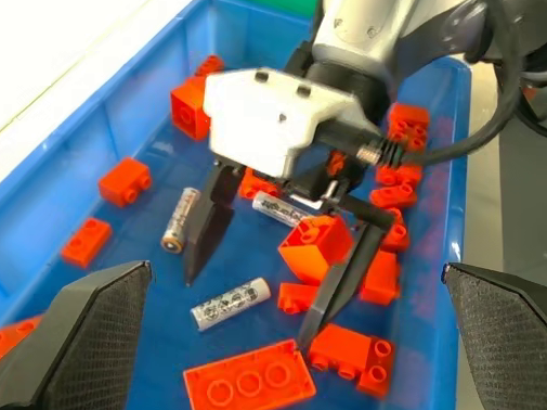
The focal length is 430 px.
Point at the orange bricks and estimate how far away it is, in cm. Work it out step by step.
Pixel: (248, 384)
Edges: (190, 403), (307, 368)
Apparent span = sqrt((307 - 190)^2 + (403 - 368)^2) = 122 px
Real span: about 6.0 cm
Distance from the camera = focal length * real span / apparent span = 430 * 6.0 / 122 = 21.1 cm
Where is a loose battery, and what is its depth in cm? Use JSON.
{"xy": [230, 303], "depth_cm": 23.9}
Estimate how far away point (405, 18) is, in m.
0.18
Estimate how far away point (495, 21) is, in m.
0.18
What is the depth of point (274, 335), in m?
0.24
